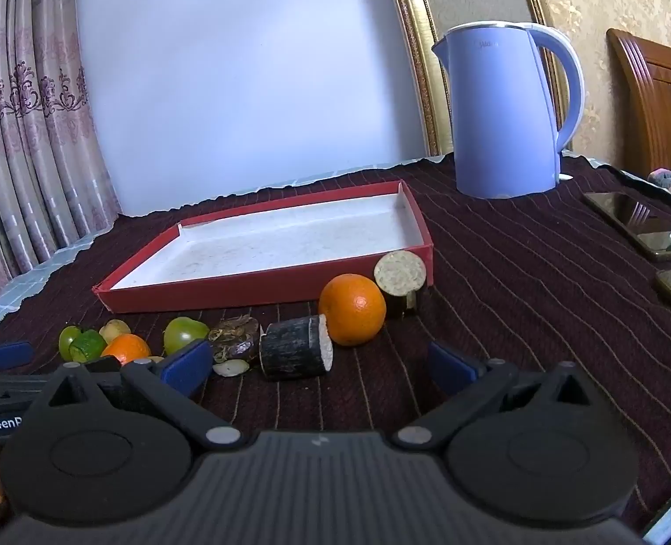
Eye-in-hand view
* **point (176,51) or point (539,356) nearer camera:** point (539,356)
* **point (62,307) z distance from camera (cm):** 33.2
* **range to point (364,363) (cm):** 17.5
* **less depth (point (482,149) vs point (535,384)):** point (535,384)
* **camera range to point (533,100) (cm):** 30.3
